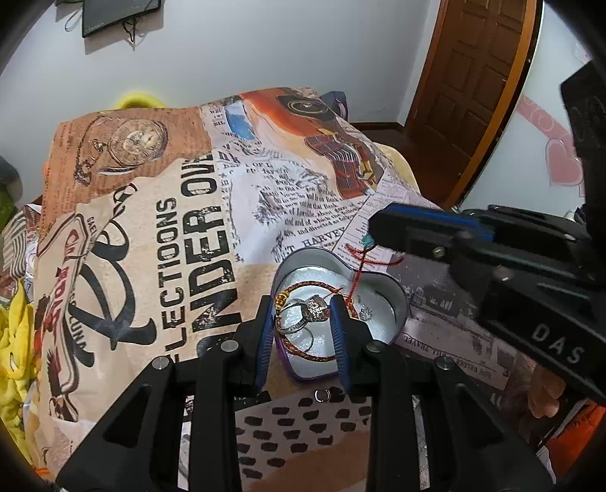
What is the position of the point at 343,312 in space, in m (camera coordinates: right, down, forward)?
(0.018, 0.032, 0.103)

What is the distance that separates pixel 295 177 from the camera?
0.287 meters

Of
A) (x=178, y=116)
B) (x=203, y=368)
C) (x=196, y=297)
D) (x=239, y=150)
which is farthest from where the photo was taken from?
(x=178, y=116)

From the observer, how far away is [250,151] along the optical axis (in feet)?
1.283

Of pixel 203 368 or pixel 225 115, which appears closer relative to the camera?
pixel 203 368

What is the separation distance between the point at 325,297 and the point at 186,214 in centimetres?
15.6

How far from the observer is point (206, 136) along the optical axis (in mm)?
403

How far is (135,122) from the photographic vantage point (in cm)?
33.8

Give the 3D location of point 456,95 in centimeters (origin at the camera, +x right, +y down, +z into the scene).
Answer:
(116.2, -112.6, 121.5)

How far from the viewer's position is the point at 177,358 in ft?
0.443

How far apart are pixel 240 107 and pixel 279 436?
65.4cm

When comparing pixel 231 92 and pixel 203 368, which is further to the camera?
pixel 231 92

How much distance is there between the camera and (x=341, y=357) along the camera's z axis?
0.267 feet

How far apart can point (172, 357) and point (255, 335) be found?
0.103 metres

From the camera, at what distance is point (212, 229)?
0.683 ft

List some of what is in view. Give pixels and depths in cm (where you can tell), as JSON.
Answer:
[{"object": "wooden door", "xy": [469, 75]}, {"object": "heart-shaped tin", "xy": [394, 299], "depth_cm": 16.4}, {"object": "newspaper-print cloth", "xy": [181, 234], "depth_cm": 20.0}, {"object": "small loose ring", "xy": [322, 395]}, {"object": "red-and-gold braided bracelet", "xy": [314, 285]}, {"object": "sparkling stone", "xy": [316, 306], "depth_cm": 16.2}]

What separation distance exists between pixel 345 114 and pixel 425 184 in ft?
2.347

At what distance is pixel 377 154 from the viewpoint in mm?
392
